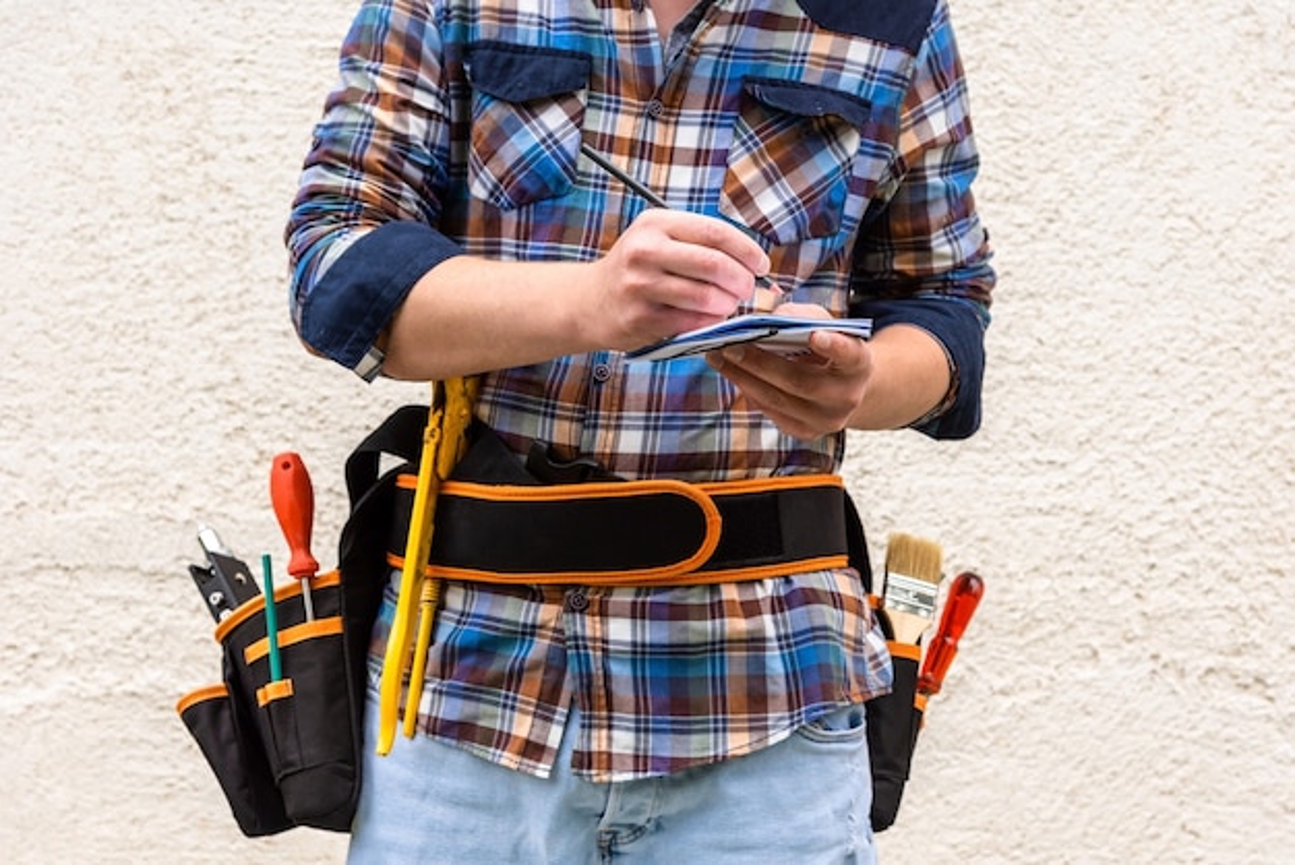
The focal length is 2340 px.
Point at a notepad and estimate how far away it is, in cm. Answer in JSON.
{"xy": [754, 334], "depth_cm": 142.2}
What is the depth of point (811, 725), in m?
1.69
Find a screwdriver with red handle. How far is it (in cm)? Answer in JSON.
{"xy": [294, 518], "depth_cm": 182.2}
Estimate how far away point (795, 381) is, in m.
1.56
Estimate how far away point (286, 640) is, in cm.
176.9
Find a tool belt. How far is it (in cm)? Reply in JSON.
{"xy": [499, 543], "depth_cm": 166.7}
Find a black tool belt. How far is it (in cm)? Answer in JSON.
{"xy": [625, 526], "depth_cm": 164.6}
